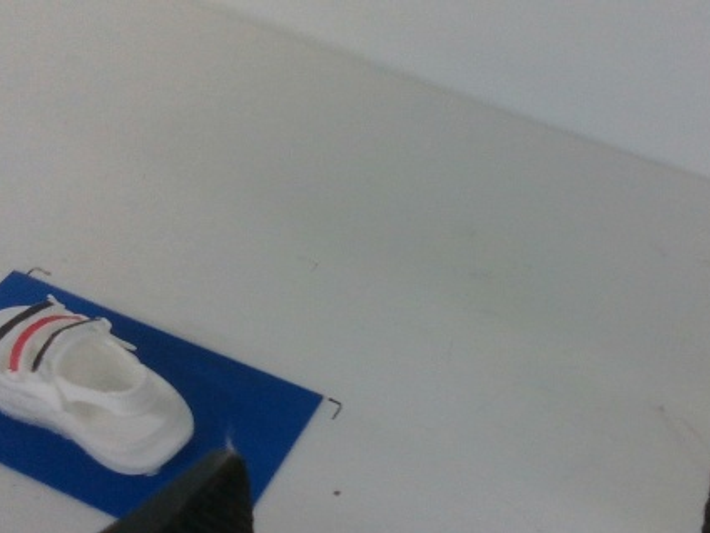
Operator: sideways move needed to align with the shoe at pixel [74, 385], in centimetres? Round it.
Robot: Measured sideways from the fingers, the position of the shoe at pixel [74, 385] is 18 cm left.
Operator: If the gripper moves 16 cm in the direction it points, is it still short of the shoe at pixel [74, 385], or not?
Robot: Yes.
